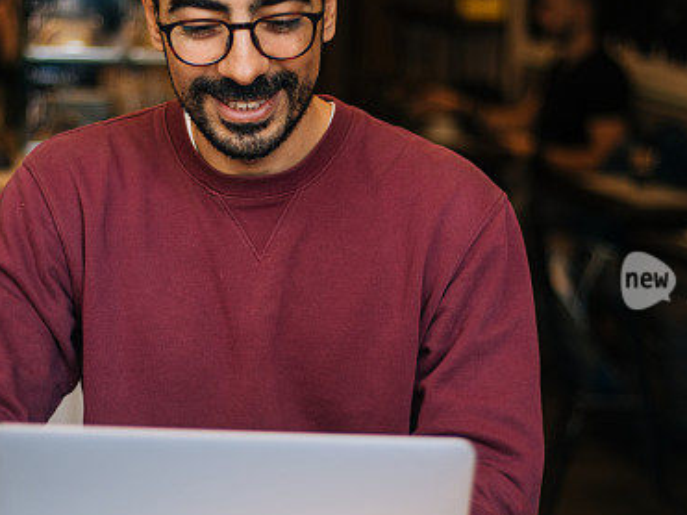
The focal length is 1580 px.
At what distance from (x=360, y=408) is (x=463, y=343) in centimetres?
17

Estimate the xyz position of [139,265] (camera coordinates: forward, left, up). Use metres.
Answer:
(1.93, 0.25, -0.01)

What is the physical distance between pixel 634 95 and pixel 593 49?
58 cm

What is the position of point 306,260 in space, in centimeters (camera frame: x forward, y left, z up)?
(193, 5, 0)

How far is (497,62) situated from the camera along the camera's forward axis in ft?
28.2

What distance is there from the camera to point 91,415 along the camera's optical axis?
1958 mm

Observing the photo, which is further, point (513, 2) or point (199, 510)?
point (513, 2)

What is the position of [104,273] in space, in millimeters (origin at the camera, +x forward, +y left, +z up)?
(1938, 294, -19)

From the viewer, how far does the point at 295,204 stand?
194cm

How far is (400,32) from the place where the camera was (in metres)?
9.85

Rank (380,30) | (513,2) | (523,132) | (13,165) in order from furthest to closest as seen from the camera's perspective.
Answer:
(380,30) > (513,2) > (523,132) > (13,165)

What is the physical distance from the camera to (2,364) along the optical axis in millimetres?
1839

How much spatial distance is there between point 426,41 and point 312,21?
7688 millimetres

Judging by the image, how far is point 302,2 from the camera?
180 centimetres

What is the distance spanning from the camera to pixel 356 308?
1.92m

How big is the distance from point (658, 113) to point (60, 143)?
493 centimetres

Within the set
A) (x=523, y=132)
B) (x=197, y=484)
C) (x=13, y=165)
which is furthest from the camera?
(x=523, y=132)

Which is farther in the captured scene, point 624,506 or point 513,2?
point 513,2

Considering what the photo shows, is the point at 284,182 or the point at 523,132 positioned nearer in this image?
the point at 284,182

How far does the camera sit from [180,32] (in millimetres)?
1778

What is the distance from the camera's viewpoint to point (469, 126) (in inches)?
279

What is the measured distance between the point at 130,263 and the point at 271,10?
372mm

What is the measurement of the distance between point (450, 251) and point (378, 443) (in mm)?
728
